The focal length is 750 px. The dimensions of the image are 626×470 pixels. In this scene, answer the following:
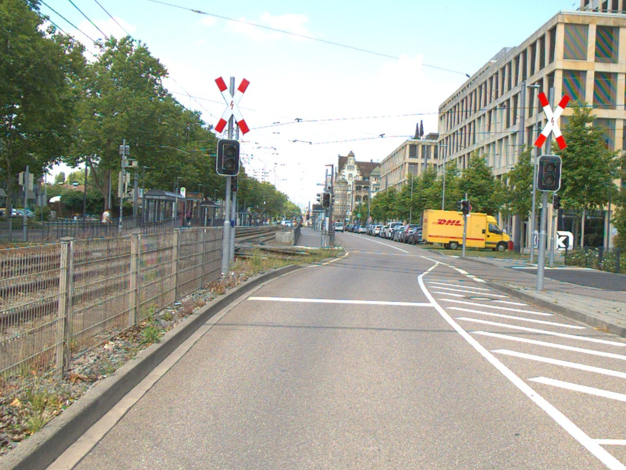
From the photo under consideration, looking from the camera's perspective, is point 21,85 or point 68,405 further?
point 21,85

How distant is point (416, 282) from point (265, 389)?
1265 centimetres

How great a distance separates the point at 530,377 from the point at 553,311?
6446 millimetres

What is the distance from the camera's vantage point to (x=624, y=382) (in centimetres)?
718

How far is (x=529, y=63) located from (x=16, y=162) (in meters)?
46.1

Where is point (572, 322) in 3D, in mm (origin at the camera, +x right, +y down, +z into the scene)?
(4139, 1332, 11761)

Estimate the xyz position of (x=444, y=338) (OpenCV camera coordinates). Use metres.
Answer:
(1.73, 1.30, 9.79)

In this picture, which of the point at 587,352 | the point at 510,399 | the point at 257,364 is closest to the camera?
the point at 510,399

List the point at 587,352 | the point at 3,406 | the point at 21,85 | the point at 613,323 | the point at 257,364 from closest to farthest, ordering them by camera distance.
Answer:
the point at 3,406
the point at 257,364
the point at 587,352
the point at 613,323
the point at 21,85

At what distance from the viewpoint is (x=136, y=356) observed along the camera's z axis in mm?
7410

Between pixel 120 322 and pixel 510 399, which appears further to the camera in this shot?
pixel 120 322

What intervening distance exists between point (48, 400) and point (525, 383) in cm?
433

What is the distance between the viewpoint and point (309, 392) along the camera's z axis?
665 centimetres

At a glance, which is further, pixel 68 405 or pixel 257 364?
pixel 257 364

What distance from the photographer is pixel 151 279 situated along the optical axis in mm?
9594

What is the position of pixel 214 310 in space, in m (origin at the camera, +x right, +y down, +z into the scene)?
(-1.52, 1.10, 11.63)

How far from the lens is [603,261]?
2932 centimetres

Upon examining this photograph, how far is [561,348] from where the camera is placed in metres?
9.18

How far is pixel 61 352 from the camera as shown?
20.8ft

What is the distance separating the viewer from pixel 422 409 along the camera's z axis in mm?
6115

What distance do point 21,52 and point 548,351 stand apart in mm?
34247

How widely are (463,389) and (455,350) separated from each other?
2.08 metres

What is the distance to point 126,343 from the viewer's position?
832 cm
